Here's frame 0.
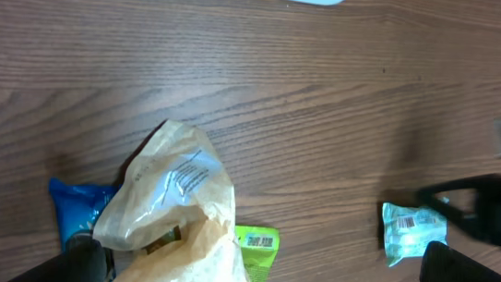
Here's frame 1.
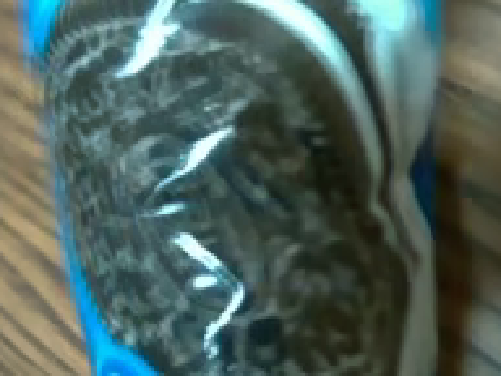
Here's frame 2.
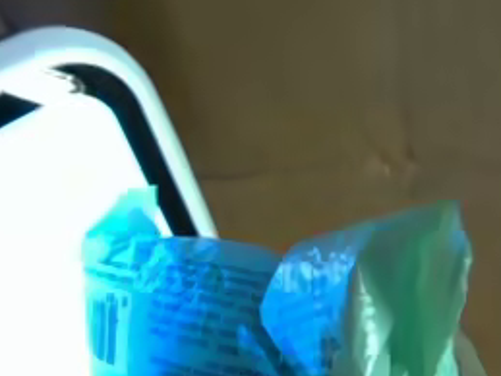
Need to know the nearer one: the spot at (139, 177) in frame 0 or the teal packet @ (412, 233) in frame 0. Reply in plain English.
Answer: It looks like the spot at (139, 177) in frame 0 is nearer.
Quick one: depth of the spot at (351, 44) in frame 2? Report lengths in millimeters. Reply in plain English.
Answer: 196mm or so.
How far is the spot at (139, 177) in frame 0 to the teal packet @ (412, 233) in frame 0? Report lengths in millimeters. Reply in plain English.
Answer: 355mm
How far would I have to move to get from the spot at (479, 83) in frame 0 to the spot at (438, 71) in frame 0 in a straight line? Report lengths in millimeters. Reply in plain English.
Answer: About 96mm.
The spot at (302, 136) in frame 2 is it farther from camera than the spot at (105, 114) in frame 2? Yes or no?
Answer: Yes
